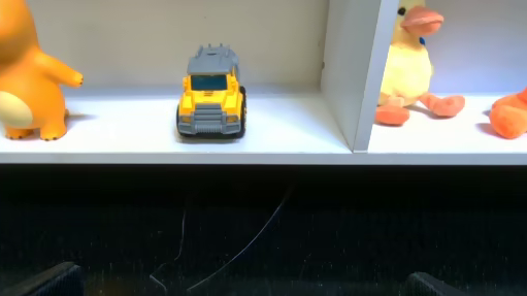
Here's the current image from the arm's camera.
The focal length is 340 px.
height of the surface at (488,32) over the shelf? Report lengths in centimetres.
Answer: Its height is 6.1 cm.
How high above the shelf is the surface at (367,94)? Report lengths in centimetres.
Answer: Its height is 5.1 cm.
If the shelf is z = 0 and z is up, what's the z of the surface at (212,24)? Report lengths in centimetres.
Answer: Its height is 7.6 cm.
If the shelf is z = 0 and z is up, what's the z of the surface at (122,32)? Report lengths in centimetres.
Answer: Its height is 7.1 cm.
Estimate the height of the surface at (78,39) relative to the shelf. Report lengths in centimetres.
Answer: Its height is 6.3 cm.
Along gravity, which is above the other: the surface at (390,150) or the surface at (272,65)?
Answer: It's the surface at (272,65).
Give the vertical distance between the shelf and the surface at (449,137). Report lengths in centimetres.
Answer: It's 0.0 cm up.
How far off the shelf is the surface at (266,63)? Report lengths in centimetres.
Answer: It's 2.7 cm up.
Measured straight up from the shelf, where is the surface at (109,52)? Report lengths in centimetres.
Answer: Its height is 4.6 cm.
